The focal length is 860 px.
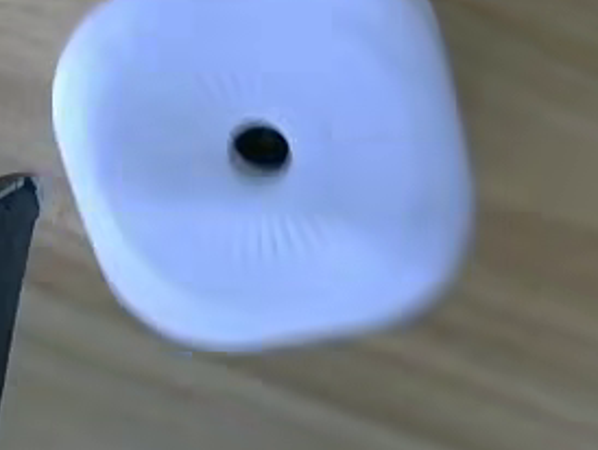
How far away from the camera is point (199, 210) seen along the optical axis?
0.110m

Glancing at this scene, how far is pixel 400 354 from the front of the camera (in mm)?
172

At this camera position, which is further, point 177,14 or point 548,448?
point 548,448

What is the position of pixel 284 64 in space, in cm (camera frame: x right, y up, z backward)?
(-0.2, 2.0, -10.4)

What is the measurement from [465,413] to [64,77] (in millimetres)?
108

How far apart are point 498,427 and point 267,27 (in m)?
0.106

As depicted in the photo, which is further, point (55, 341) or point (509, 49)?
point (55, 341)

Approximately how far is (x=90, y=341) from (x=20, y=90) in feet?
0.178

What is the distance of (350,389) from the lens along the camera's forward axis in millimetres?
176

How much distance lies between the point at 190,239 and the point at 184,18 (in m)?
0.028

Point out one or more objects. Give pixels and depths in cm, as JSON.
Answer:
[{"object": "heater", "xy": [256, 143], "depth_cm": 11.0}]

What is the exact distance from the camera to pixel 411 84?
0.104 meters

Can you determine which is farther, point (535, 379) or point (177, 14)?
point (535, 379)

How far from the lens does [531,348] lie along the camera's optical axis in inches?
6.57

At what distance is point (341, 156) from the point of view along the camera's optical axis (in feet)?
0.352

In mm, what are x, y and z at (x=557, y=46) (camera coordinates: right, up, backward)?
(42, 29, -138)

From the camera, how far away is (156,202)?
0.358 ft

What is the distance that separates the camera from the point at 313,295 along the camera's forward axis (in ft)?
0.369
